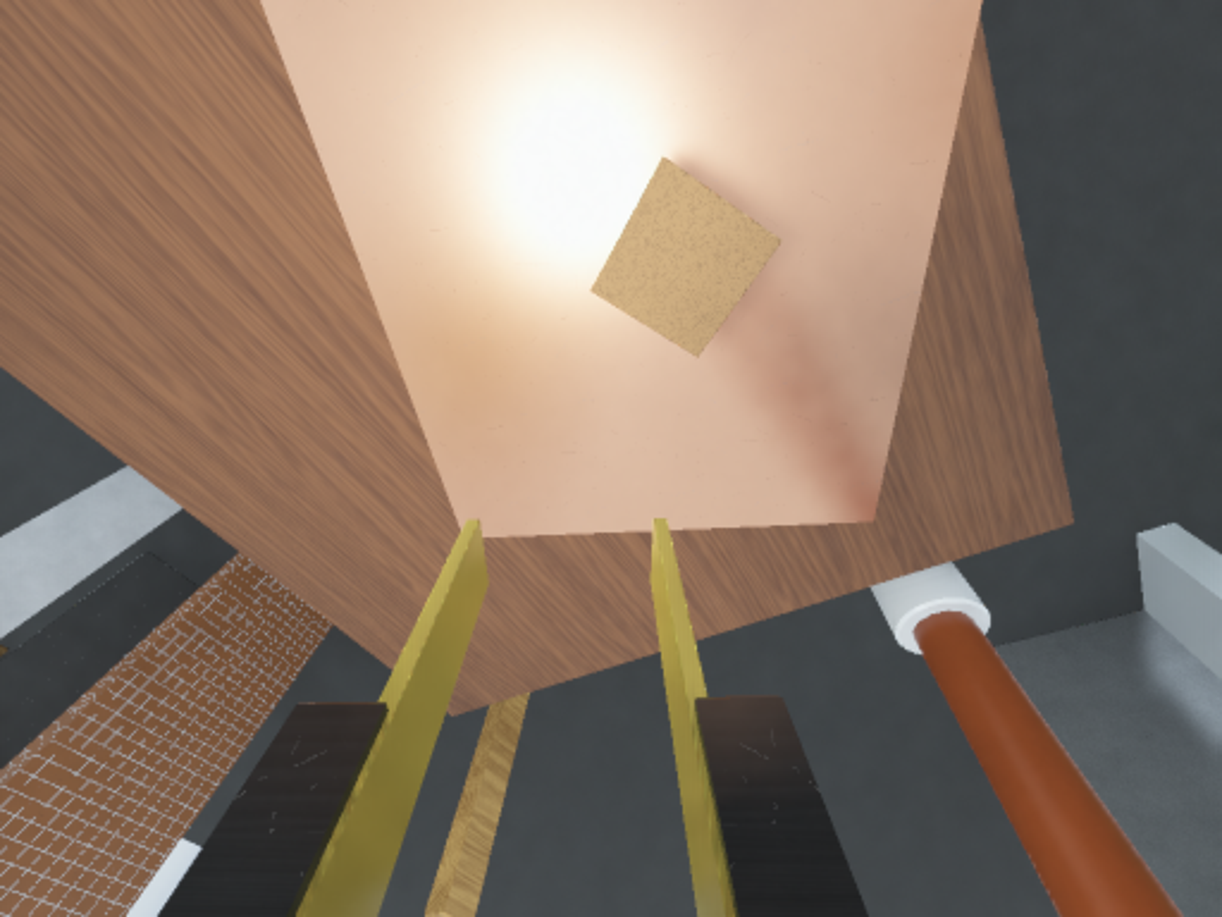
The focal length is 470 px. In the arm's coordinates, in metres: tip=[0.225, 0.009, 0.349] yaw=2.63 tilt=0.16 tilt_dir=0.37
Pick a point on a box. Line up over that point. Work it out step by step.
Box: at (683, 259)
Spot straight below the gripper: (626, 303)
Gap right in the image ≈ 0.036 m
Gap up in the image ≈ 0.043 m
Image right, in the arm's axes = (cos(yaw), sin(yaw)) = (cos(2.63), sin(2.63)) = (-0.872, 0.490)
Image up, in the arm's axes = (-sin(yaw), cos(yaw)) = (-0.490, -0.872)
Move = gap right × image right + gap up × image up = 0.036 × (-0.872, 0.490) + 0.043 × (-0.490, -0.872) = (-0.052, -0.020) m
New position = tip + move = (0.225, 0.009) + (-0.052, -0.020) = (0.173, -0.011) m
Length of the move = √((-0.052)² + (-0.020)²) = 0.056 m
Lined up before moving (within 0.02 m)? 0.056 ≥ 0.02, so no
